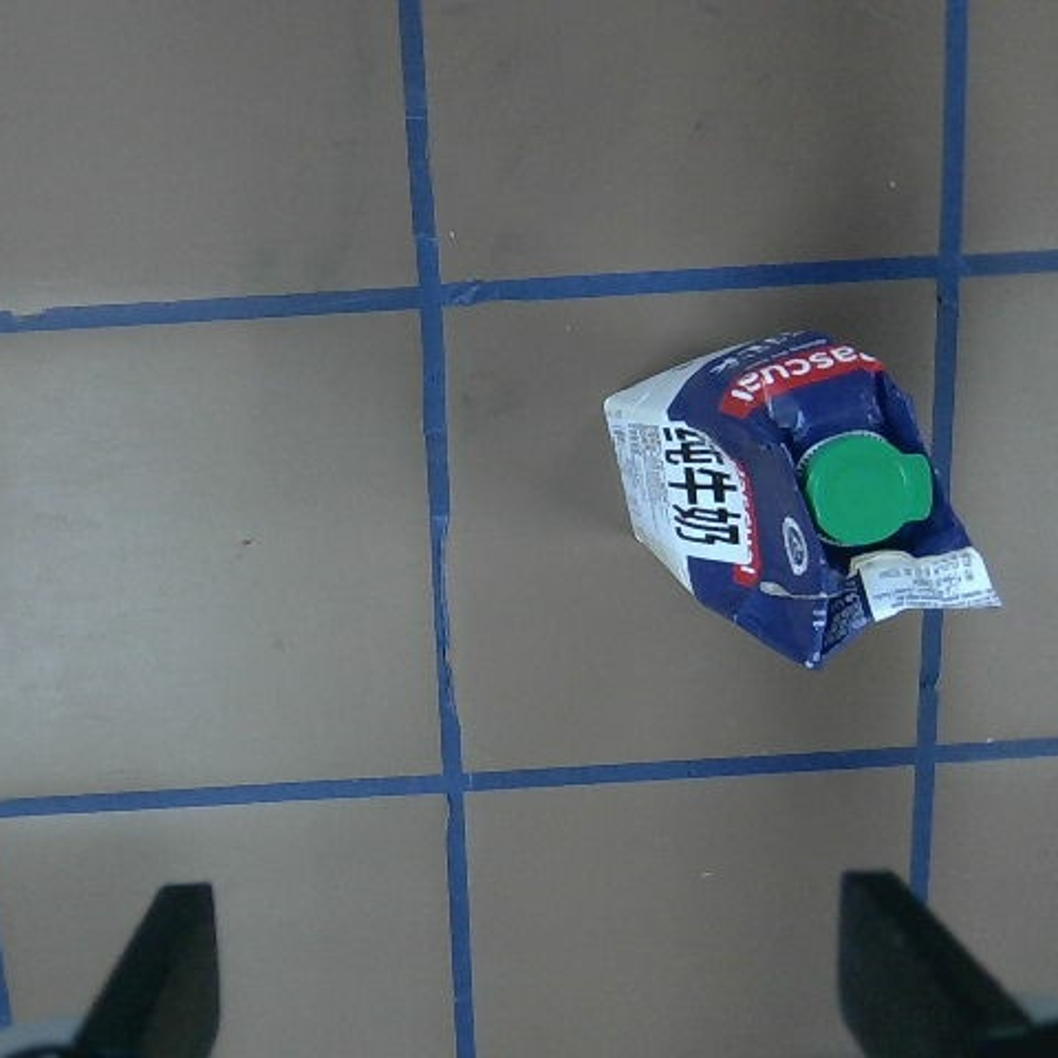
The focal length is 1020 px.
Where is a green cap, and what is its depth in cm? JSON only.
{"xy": [865, 486], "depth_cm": 29.0}
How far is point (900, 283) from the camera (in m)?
0.465
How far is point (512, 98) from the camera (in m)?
0.447
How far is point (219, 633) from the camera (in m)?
0.494
